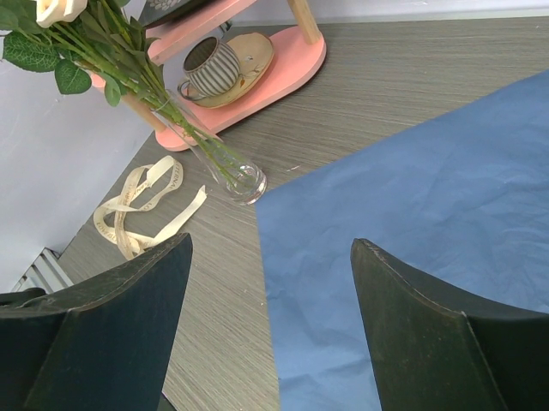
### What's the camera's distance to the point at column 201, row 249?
541 millimeters

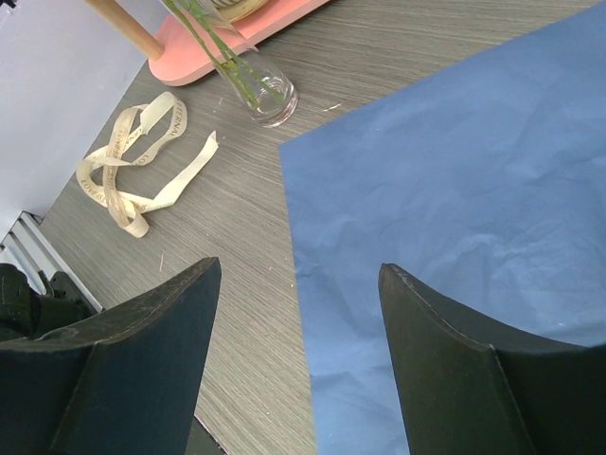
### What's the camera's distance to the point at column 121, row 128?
608 millimeters

